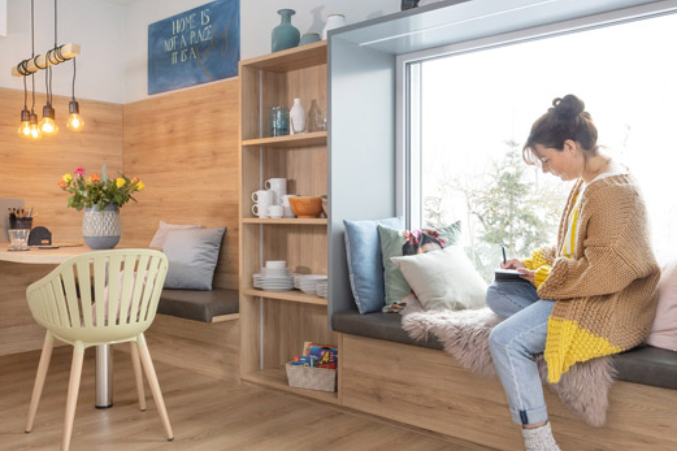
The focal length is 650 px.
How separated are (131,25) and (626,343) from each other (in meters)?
4.23

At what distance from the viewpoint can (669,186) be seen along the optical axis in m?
2.72

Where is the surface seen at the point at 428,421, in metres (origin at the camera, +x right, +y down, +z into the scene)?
(0.39, 0.85, 2.81)

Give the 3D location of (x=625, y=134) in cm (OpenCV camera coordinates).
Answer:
(126, -40, 285)

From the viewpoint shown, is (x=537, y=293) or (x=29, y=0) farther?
(x=29, y=0)

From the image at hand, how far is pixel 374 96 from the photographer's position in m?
3.45

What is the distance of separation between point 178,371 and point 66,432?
1.50 m

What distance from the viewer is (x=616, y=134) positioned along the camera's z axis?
2886 mm

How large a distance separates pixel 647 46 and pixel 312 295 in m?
1.94

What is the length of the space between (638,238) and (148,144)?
141 inches

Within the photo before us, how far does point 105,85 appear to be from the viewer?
494cm

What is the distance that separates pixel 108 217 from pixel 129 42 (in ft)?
7.48

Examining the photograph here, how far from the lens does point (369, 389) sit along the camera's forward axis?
3.04 m

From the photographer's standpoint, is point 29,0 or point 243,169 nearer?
point 243,169

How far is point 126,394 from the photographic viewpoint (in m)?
3.46

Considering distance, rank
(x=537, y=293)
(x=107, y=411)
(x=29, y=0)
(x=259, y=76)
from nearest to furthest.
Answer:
(x=537, y=293), (x=107, y=411), (x=259, y=76), (x=29, y=0)

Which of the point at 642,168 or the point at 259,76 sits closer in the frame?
the point at 642,168

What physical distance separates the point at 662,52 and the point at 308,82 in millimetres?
1833

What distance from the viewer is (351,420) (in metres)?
3.07

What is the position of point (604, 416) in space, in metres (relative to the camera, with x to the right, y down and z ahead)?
(0.92, 0.66, 2.23)

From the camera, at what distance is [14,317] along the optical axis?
4.46 metres

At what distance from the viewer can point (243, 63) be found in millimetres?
3650

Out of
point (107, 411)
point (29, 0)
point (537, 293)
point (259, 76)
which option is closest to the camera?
point (537, 293)
